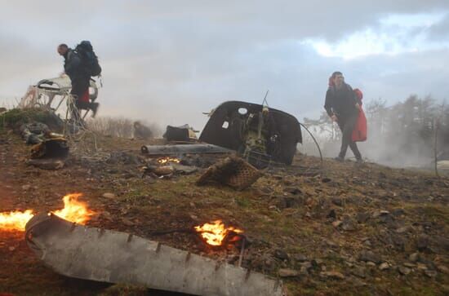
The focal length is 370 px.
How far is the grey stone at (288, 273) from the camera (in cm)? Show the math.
Edge pixels: (278, 272), (300, 273)
Physical span ≈ 20.9 cm
Apparent span = sqrt((300 - 278)^2 + (273 - 272)^2) = 22 px
Distance from the camera = focal length * physical span / apparent span = 370 * 20.9 / 22 = 351.5 cm
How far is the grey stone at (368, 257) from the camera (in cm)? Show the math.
Edge pixels: (358, 256), (382, 260)
Physical span ≈ 25.2 cm
Apparent span = sqrt((382 - 358)^2 + (260 - 256)^2) = 24 px
Distance from the camera = focal length * physical span / apparent span = 370 * 25.2 / 24 = 388.5 cm
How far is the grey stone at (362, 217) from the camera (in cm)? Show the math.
Edge pixels: (355, 217), (370, 217)
Physical span ≈ 19.8 cm
Apparent span = 370 - 355 = 15 px
Distance from the camera = focal length * physical span / apparent span = 370 * 19.8 / 15 = 488.4 cm
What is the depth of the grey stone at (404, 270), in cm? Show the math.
Edge pixels: (397, 269), (411, 271)
Physical span ≈ 13.8 cm
Apparent span = sqrt((411 - 397)^2 + (271 - 269)^2) = 14 px
Distance from the camera = focal length * physical span / apparent span = 370 * 13.8 / 14 = 364.7 cm
